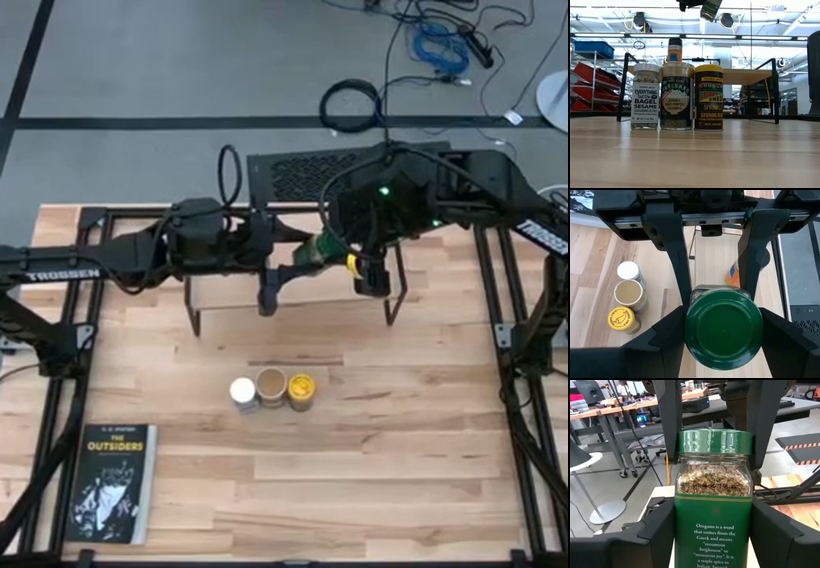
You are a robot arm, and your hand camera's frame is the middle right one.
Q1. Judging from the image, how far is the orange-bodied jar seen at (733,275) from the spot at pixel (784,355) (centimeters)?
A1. Approx. 25.9 centimetres.

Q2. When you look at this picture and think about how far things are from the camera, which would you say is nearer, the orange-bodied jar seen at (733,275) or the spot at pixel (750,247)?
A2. The spot at pixel (750,247).

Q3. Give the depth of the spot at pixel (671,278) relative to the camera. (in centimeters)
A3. Approx. 51.2 centimetres.

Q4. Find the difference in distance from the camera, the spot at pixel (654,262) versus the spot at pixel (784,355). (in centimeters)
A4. Approx. 45.3 centimetres.

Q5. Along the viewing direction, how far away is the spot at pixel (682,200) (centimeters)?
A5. Approx. 13.3 centimetres.

